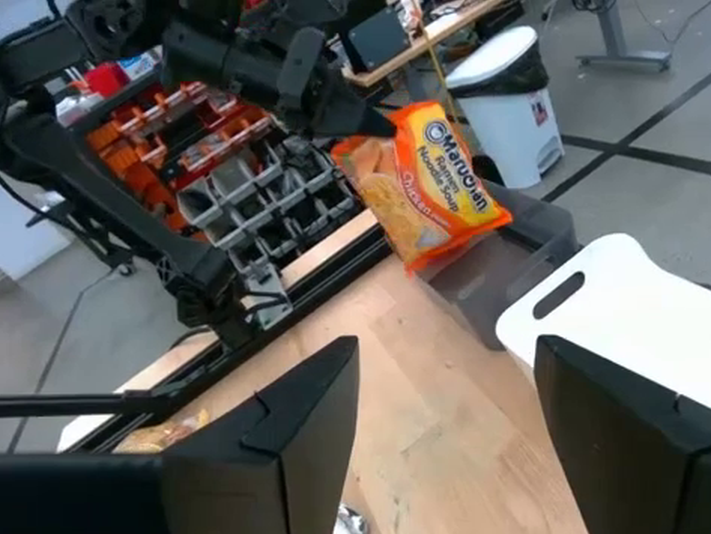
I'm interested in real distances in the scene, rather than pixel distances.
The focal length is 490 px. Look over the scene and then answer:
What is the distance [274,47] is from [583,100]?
2.704 metres

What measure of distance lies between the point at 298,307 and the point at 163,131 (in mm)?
1761

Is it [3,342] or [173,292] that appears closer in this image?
[173,292]

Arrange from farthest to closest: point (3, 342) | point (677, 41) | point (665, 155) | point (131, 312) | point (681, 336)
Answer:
point (3, 342) → point (131, 312) → point (677, 41) → point (665, 155) → point (681, 336)

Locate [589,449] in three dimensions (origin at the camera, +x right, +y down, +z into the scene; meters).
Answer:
(0.040, 0.031, 0.079)

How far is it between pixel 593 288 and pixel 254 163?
2027 mm

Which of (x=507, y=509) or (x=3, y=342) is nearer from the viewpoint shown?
(x=507, y=509)

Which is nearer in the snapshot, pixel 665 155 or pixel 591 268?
pixel 591 268

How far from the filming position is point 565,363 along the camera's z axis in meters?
0.087

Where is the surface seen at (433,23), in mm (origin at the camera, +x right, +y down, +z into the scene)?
(365, -1130, 2234)

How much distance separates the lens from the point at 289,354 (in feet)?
2.178

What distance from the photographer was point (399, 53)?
2197 millimetres

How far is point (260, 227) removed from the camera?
232.1 cm

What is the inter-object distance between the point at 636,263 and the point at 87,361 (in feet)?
11.593

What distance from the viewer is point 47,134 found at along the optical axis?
570 millimetres

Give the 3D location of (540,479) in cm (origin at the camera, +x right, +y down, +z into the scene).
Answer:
(13.8, 15.8, 35.0)

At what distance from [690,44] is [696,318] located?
294.5cm

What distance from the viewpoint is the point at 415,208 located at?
47.0cm

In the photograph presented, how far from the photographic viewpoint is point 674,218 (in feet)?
5.271

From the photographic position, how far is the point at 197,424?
0.602 meters

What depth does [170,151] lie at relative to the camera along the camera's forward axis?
7.226ft

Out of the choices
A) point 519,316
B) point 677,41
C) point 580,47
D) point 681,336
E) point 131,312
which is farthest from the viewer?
point 131,312

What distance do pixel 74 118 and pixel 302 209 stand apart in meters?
1.045
